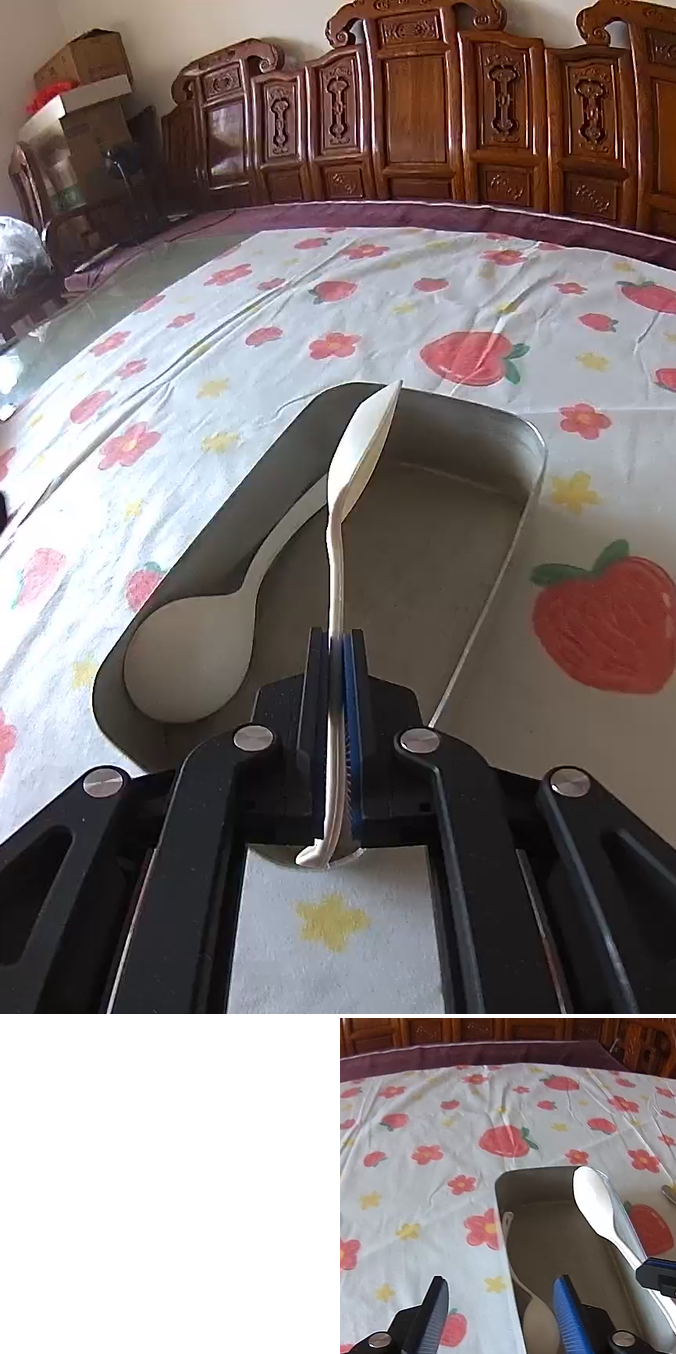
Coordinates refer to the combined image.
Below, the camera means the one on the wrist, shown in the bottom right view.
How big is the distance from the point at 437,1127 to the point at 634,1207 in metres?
0.313

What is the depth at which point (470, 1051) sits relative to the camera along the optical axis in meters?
1.035

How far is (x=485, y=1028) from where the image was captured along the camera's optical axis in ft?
3.769

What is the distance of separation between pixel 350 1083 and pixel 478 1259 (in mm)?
555

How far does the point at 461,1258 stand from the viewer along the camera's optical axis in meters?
0.287

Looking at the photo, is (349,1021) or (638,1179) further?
(349,1021)

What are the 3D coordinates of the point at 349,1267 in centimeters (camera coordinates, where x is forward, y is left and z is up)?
(26.9, 16.7, -8.3)

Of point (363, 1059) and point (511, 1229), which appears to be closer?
point (511, 1229)

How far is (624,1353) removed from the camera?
7.1cm

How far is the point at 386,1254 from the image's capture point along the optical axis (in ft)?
0.936

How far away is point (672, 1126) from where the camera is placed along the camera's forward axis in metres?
0.510

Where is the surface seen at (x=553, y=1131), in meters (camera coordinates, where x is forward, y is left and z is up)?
(0.456, -0.071, 0.085)

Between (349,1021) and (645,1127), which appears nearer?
(645,1127)

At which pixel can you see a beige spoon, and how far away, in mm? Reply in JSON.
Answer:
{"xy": [538, 1317], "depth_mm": 221}

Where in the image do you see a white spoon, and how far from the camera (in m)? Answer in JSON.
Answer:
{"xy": [599, 1200], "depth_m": 0.214}

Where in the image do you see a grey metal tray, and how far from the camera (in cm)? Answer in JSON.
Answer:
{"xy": [535, 1173], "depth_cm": 31.1}

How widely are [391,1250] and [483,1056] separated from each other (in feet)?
2.910

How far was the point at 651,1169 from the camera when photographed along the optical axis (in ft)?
1.334

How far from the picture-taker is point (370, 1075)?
89.1 centimetres

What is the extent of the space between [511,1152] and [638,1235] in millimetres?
203
